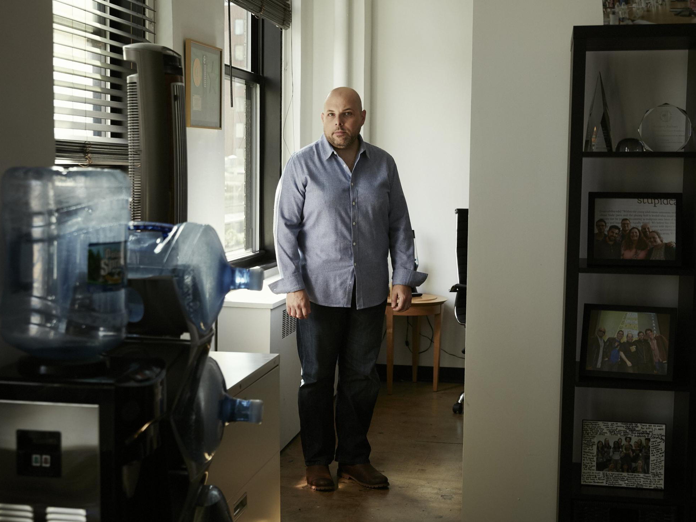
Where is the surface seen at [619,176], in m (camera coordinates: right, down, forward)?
(0.90, -0.28, 2.43)

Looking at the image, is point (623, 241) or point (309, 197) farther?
point (309, 197)

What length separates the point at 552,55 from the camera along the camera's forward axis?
2.37 m

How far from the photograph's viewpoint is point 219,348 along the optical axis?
10.3 ft

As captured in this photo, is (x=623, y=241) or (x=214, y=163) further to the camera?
(x=214, y=163)

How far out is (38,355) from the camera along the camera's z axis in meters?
1.10

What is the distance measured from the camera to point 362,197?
2947 millimetres

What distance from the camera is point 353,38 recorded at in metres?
4.70

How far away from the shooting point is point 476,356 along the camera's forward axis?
8.30ft

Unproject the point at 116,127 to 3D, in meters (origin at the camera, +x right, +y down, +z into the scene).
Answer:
(-0.82, -0.47, 2.58)

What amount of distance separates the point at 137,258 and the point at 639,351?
166 centimetres

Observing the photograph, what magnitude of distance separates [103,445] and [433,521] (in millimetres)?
2059

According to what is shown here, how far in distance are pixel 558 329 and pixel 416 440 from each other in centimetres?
147

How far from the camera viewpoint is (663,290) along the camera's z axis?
8.06ft

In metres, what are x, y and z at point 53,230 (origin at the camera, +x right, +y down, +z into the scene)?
(-0.44, -0.05, 1.10)

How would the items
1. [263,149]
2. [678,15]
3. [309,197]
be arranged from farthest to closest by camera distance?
[263,149], [309,197], [678,15]

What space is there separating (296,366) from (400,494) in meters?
0.93

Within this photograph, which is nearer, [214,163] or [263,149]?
[214,163]

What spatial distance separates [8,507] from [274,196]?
11.8 feet

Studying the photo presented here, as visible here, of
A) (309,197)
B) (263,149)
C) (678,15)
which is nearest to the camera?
(678,15)

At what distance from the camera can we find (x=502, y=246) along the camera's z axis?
96.9 inches

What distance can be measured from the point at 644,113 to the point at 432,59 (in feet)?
8.28

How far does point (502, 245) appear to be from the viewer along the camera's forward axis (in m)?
2.46
